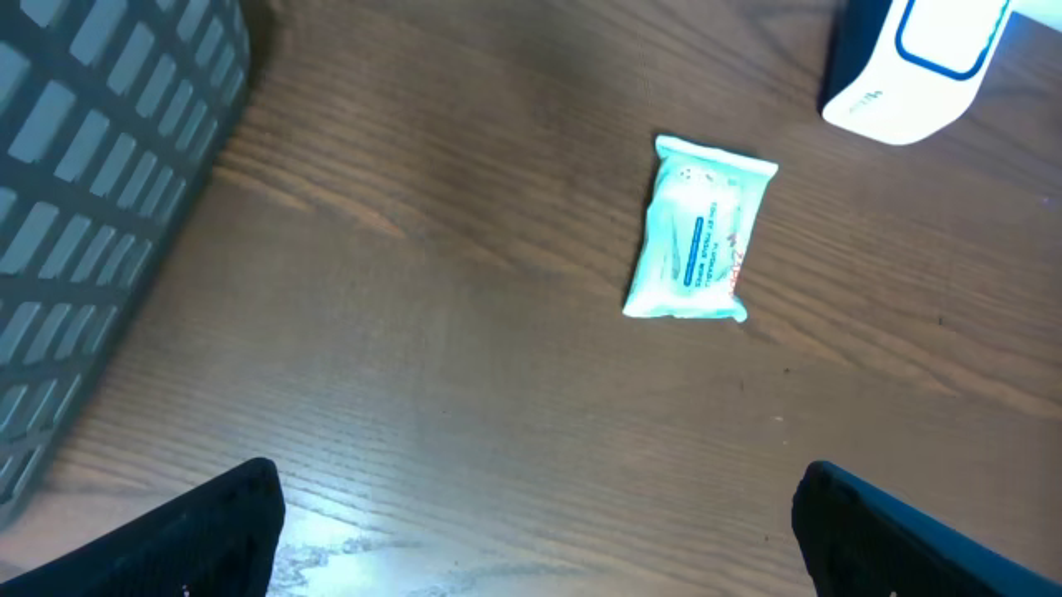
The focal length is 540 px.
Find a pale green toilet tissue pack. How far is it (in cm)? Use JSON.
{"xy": [714, 181], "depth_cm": 36.6}
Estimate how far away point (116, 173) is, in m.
0.21
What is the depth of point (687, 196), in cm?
36.4
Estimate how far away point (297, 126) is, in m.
0.34
